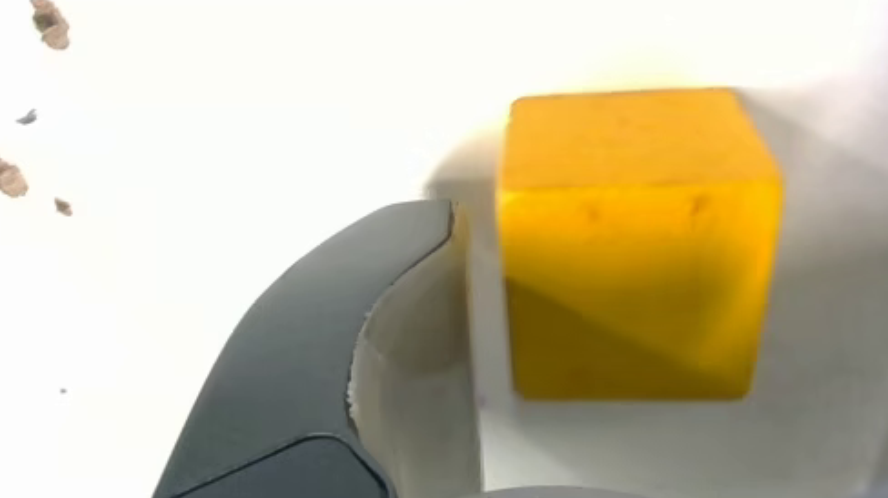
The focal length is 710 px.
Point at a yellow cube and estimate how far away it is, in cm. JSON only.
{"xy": [639, 244], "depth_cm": 9.9}
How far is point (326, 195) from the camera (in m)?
0.148
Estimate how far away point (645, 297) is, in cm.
10.4
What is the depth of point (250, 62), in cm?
13.4
